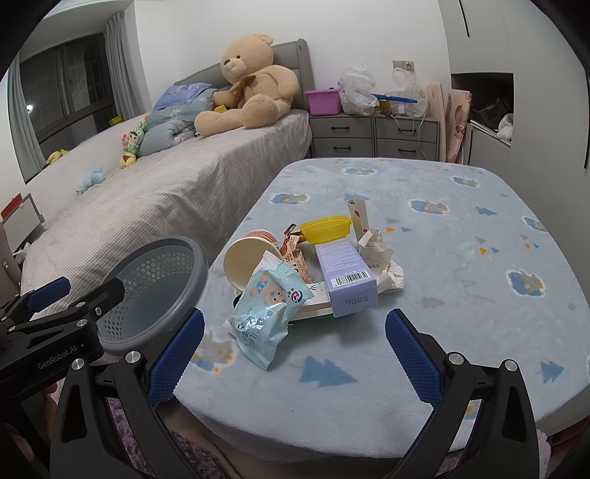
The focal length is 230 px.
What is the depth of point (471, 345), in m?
0.18
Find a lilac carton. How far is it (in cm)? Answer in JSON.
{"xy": [351, 283], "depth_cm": 19.1}
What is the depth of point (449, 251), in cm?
29.1
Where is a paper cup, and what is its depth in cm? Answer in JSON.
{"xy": [244, 253], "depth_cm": 25.6}
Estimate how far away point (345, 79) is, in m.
1.13
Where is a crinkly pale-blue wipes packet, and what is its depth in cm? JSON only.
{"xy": [275, 293], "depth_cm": 22.0}
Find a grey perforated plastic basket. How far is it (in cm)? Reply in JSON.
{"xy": [162, 276], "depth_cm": 45.5}
